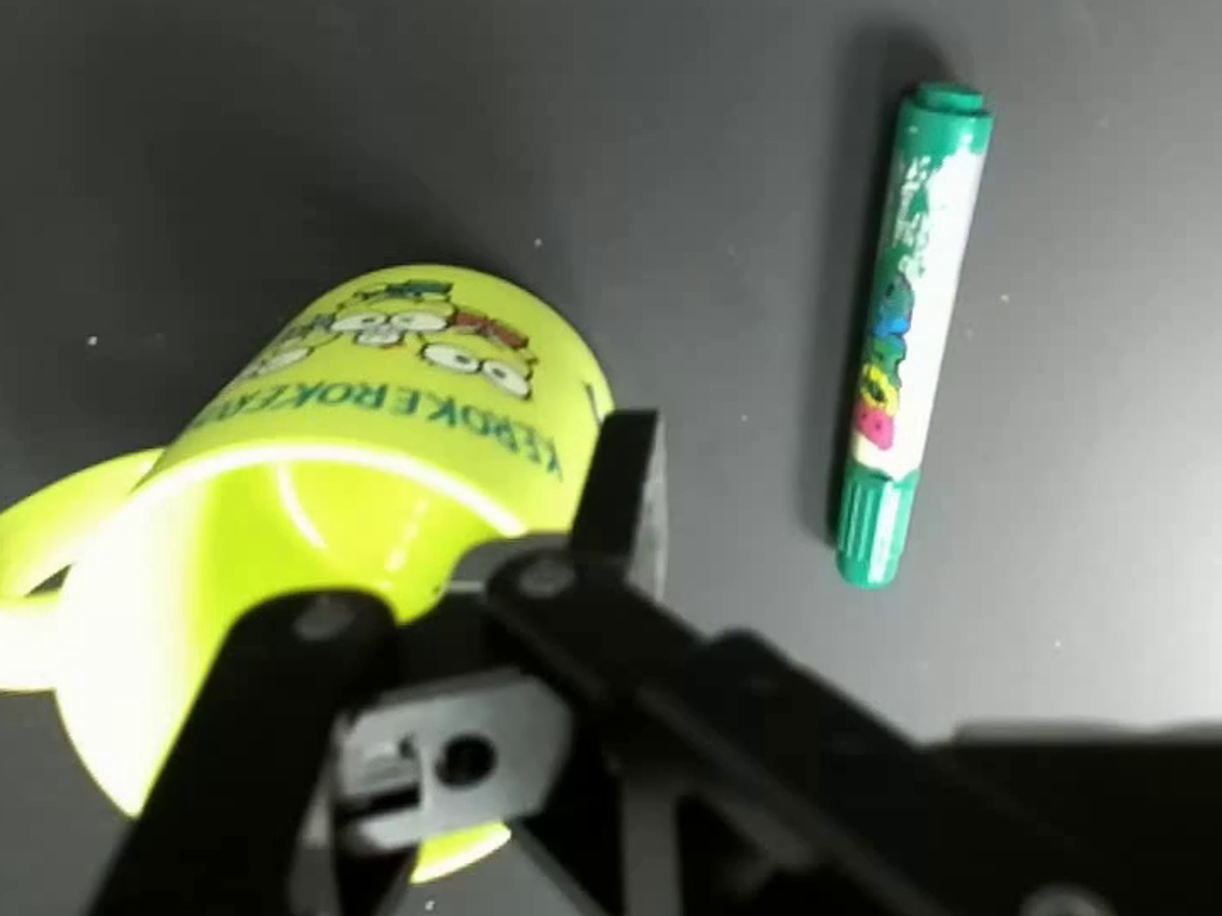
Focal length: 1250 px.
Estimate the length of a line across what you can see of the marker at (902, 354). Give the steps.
Physical size ≈ 11.9 cm
Endpoints: (860, 587), (952, 85)
Size in pixels = √((952 − 860)² + (587 − 85)²) = 510 px
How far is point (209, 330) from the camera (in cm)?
28.5
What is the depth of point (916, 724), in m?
0.330
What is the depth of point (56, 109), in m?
0.269
